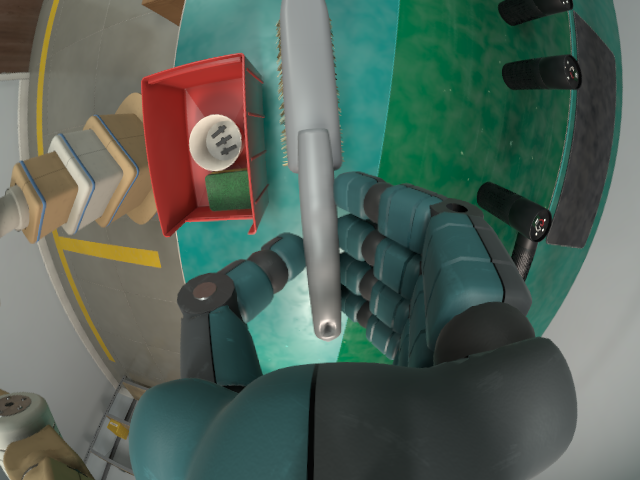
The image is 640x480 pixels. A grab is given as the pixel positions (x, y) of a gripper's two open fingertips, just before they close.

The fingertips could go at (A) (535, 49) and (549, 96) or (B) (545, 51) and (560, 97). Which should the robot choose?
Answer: B

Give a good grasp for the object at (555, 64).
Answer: [[548, 49], [559, 95]]

